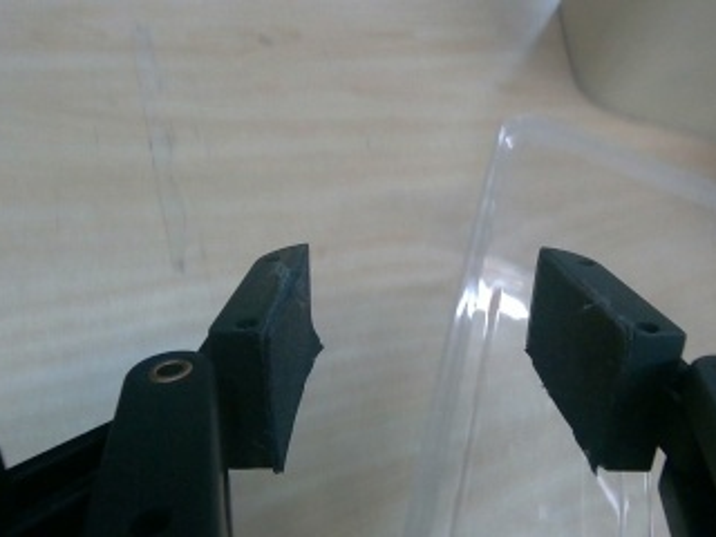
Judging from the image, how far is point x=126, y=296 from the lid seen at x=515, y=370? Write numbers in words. Fifteen centimetres.
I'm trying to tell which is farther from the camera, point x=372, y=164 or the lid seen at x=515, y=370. Point x=372, y=164.
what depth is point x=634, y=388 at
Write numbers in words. Seven centimetres.
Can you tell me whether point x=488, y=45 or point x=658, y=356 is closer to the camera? Point x=658, y=356.
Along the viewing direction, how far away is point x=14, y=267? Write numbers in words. Seventeen centimetres.
